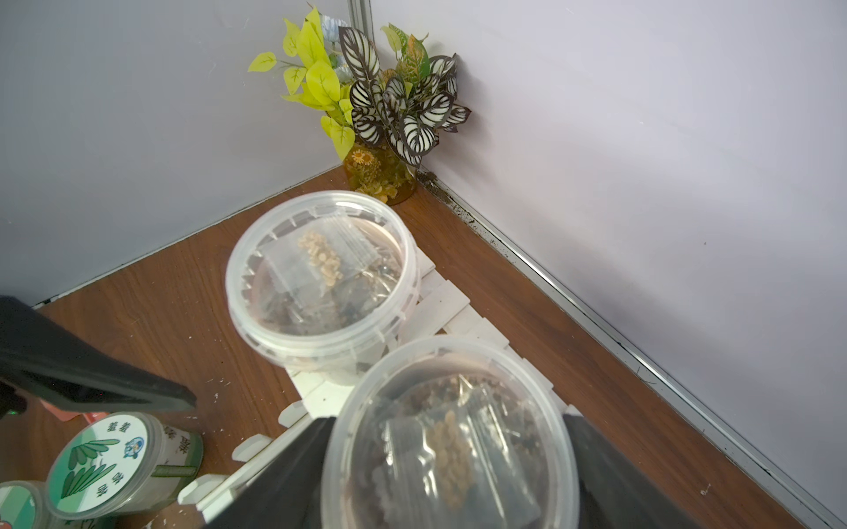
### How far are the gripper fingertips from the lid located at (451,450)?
About 17 millimeters.

